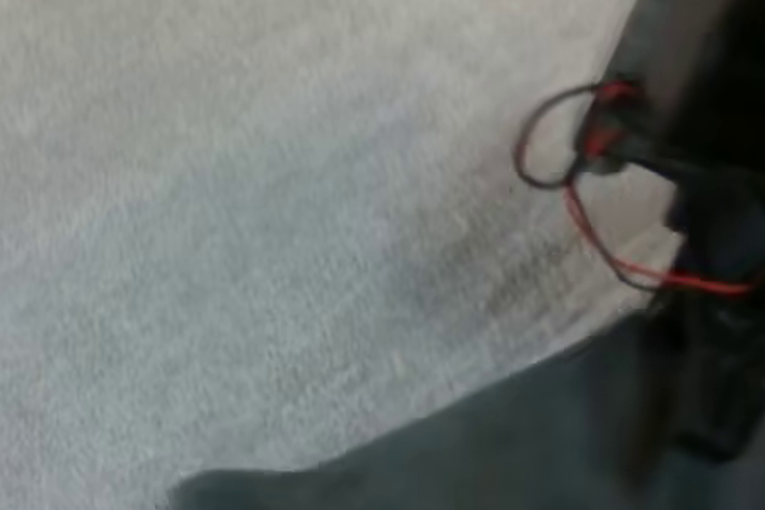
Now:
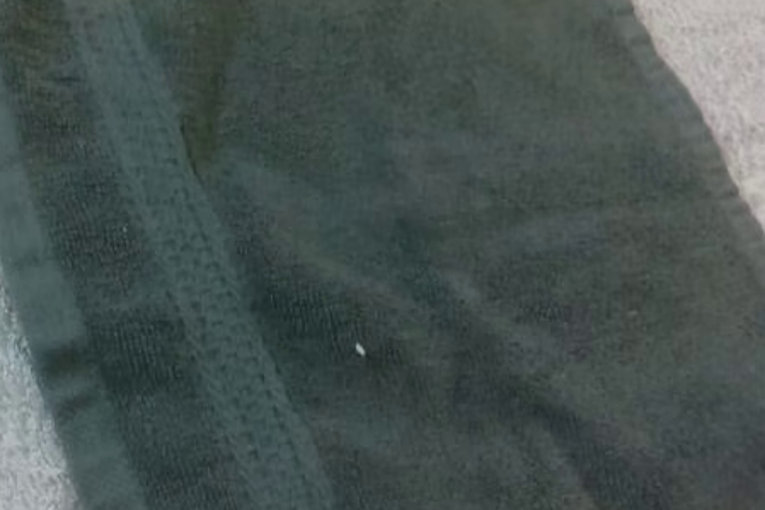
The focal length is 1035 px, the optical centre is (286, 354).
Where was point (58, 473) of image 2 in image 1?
out of view
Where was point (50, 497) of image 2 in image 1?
out of view
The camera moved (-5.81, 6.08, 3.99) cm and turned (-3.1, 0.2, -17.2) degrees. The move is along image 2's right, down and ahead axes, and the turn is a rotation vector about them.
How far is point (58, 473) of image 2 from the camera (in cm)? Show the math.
Match in image 1: out of view, so can't triangulate
Estimated depth ≈ 31.0 cm
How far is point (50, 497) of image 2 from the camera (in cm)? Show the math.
Match in image 1: out of view, so can't triangulate
Estimated depth ≈ 30.7 cm
